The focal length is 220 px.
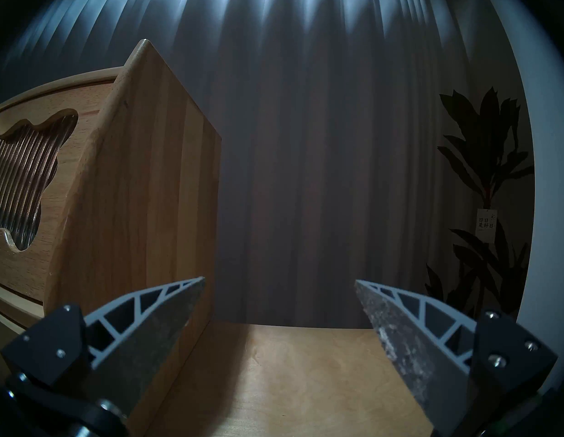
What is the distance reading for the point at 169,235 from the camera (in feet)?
0.805

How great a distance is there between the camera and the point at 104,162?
14.0cm

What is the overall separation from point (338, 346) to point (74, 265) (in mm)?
414

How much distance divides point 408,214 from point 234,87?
1.004m

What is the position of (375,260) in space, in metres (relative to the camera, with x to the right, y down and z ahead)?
(0.427, 0.193, 0.995)

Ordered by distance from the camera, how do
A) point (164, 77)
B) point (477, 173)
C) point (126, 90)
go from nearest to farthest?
point (126, 90)
point (164, 77)
point (477, 173)

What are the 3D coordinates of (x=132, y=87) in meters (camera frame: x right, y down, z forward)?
(-0.121, -0.106, 0.156)

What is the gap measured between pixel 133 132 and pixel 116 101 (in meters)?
0.028

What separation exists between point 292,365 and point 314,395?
0.065 meters

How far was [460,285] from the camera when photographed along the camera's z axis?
2.528ft

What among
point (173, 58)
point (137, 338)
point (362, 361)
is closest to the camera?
point (137, 338)

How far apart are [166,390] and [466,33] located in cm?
202.3

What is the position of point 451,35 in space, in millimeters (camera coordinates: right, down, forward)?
(1013, -1097, 1006)

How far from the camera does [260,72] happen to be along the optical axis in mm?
980

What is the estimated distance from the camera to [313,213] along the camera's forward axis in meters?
0.979

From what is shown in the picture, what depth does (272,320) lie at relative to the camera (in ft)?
3.237

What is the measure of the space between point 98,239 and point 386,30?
148.2cm

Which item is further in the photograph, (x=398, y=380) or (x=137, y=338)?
(x=398, y=380)

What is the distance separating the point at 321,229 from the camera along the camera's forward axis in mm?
983

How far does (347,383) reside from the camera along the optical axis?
11.66 inches

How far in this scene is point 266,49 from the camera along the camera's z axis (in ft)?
3.216

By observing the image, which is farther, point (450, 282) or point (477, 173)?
point (450, 282)
